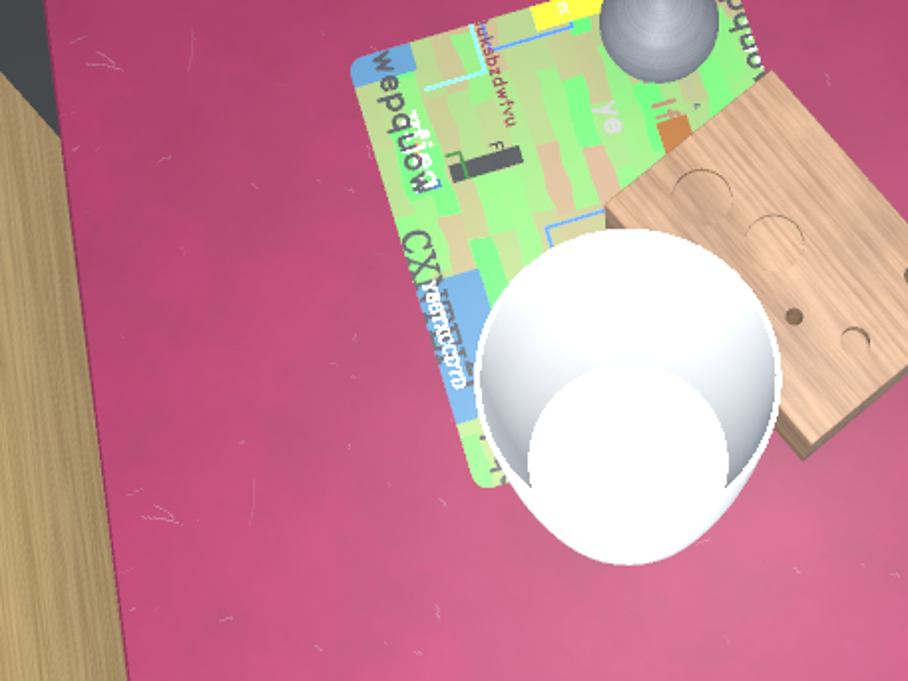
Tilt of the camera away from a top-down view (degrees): 14
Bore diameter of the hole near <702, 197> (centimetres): 3.2
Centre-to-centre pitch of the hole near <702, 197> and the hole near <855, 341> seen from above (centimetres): 11.3
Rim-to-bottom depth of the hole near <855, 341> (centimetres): 0.9
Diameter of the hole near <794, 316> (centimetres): 1.0
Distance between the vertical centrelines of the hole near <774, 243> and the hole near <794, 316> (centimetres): 4.1
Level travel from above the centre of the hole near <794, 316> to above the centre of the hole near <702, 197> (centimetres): 8.1
